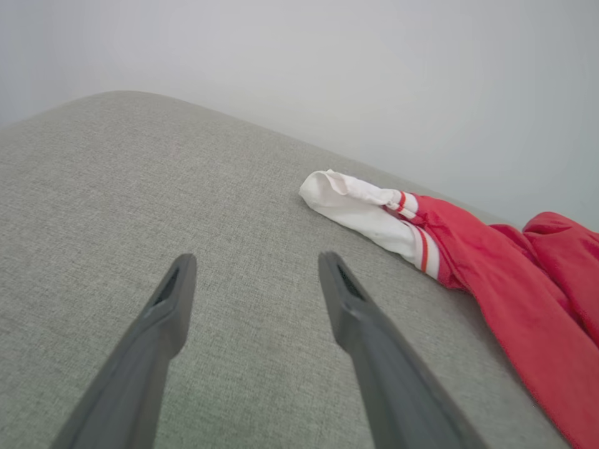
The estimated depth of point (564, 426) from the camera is one hundred eighty-five millimetres.
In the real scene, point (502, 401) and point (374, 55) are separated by four hundred sixty-one millimetres, point to point.
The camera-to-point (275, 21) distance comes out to four hundred sixty-four millimetres.
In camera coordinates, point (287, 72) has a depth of five hundred six millimetres.
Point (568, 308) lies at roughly two hundred thirty-eight millimetres from the camera.
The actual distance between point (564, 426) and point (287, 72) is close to five hundred fifteen millimetres.
